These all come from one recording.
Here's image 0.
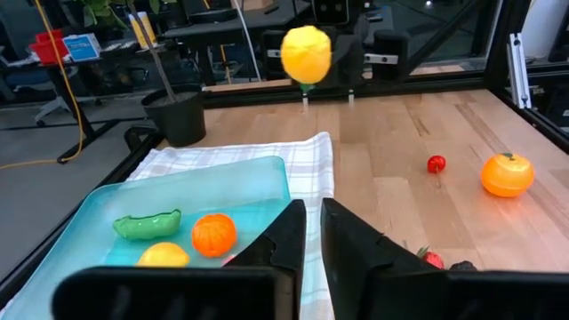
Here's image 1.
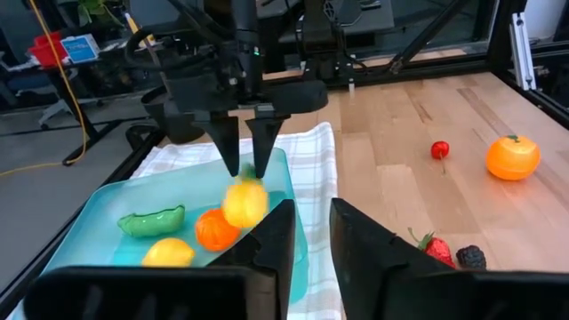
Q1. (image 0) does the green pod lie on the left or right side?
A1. left

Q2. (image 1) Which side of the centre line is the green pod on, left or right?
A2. left

